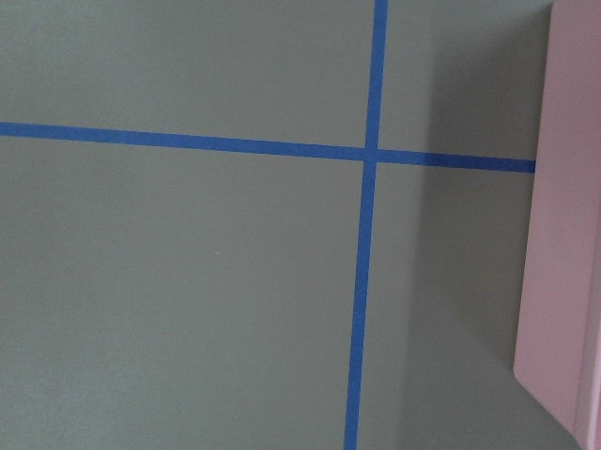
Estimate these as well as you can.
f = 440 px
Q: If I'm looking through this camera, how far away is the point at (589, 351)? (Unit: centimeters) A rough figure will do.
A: 25 cm.
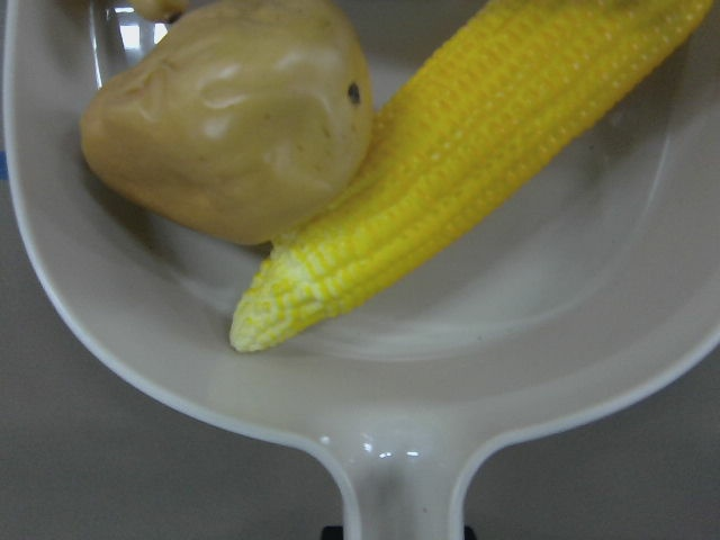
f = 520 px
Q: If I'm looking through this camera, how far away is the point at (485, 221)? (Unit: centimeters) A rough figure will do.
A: 20 cm.
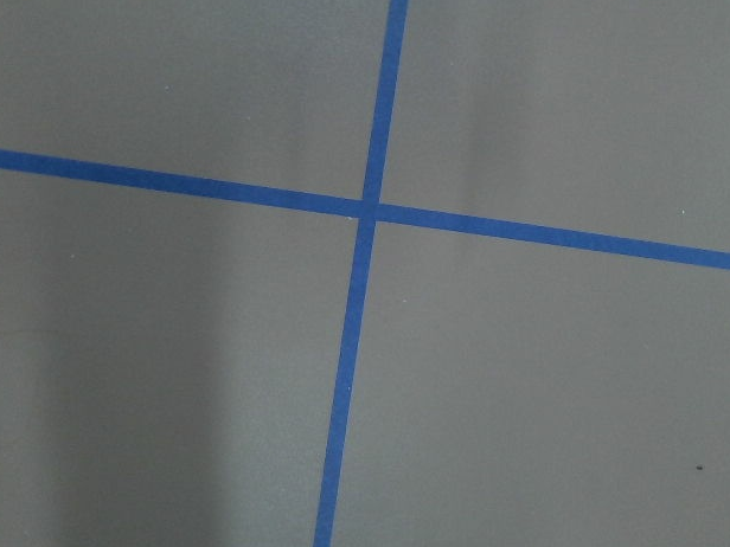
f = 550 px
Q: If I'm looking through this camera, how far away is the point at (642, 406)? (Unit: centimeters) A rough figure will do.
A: 33 cm.
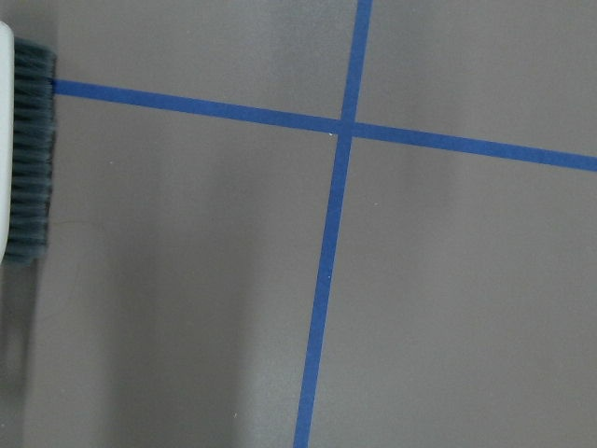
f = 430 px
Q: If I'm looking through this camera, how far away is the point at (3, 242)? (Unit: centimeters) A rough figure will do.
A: 25 cm.
